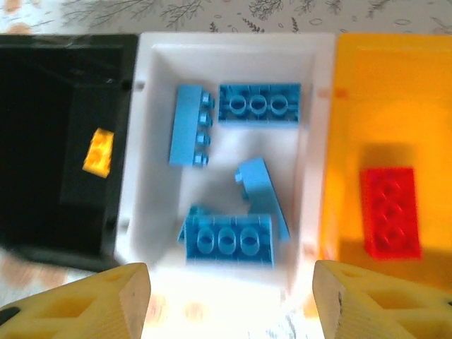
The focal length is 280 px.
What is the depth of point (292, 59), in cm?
17.1
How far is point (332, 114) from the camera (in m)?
0.15
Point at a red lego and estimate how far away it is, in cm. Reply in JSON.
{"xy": [388, 192], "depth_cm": 19.5}
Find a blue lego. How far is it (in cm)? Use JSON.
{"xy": [191, 140], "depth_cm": 21.2}
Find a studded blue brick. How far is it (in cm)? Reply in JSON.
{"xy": [222, 238], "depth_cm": 18.8}
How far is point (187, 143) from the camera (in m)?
0.21
